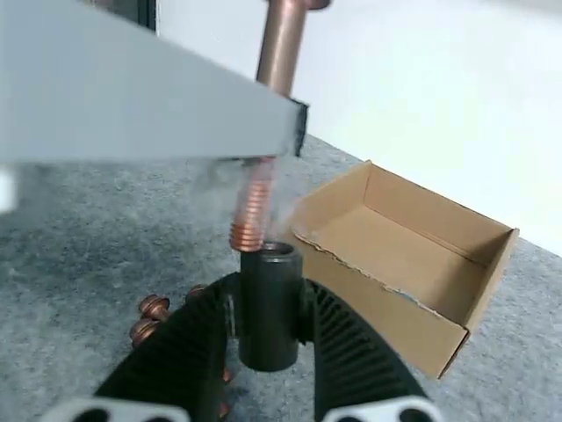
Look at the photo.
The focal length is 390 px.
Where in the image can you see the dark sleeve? x=268, y=308
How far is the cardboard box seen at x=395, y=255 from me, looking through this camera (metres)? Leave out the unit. 0.356
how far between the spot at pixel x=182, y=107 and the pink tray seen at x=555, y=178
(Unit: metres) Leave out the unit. not found
